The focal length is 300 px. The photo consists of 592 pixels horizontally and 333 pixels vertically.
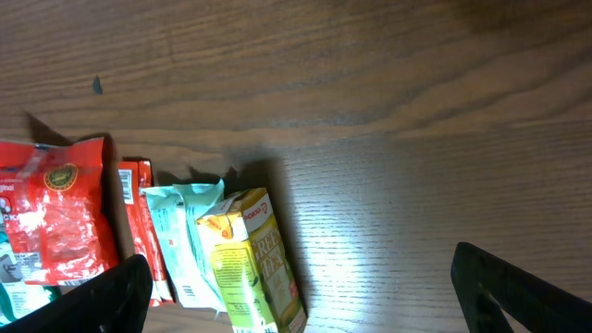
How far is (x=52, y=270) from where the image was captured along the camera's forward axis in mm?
287

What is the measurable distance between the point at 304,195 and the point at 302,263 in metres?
0.063

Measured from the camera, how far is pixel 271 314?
21.8 centimetres

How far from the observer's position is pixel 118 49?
26.2 cm

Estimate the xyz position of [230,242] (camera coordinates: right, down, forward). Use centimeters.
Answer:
(-4.4, 5.5, 21.2)

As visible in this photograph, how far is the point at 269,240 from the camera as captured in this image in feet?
0.774

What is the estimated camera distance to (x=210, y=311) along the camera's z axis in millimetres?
305

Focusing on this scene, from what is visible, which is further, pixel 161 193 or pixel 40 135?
pixel 40 135

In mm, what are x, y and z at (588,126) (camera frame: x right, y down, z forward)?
(186, -24, 187)

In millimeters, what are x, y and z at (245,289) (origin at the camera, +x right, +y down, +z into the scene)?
(-34, 90, 215)

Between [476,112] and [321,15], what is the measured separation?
12.6cm

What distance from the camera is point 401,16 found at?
20.0 cm

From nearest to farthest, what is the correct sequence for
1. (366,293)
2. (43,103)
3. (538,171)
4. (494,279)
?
(494,279), (538,171), (366,293), (43,103)

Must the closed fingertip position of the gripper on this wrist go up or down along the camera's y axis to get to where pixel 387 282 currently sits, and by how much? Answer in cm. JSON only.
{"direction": "down", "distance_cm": 6.2}

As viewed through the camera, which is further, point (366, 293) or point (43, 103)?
point (43, 103)

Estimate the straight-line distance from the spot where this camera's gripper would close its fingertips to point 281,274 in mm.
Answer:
158

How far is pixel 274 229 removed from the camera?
9.66 inches

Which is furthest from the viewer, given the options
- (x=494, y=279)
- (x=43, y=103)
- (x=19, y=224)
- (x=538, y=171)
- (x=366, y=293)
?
(x=43, y=103)

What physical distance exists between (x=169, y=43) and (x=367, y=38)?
160 mm

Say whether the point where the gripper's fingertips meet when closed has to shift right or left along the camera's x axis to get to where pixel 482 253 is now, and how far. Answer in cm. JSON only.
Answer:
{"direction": "right", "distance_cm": 5.3}

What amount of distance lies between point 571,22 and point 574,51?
17mm

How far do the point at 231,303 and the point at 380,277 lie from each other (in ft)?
0.396

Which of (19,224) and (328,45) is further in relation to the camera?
(19,224)

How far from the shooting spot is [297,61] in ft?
0.737

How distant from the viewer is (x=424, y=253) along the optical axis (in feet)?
0.765

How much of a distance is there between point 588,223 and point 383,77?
16.8 centimetres

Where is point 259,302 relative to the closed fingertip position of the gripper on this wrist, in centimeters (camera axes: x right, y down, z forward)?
(-2.4, 6.4, 12.1)
